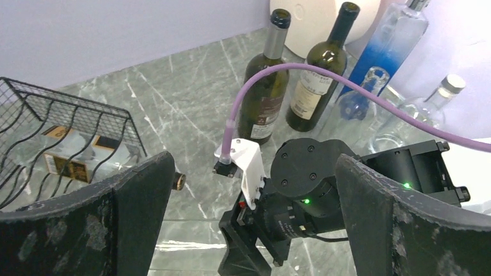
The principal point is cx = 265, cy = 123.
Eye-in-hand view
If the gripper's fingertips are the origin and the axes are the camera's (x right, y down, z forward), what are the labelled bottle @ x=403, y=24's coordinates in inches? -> (9.5, -7.4, 12.6)
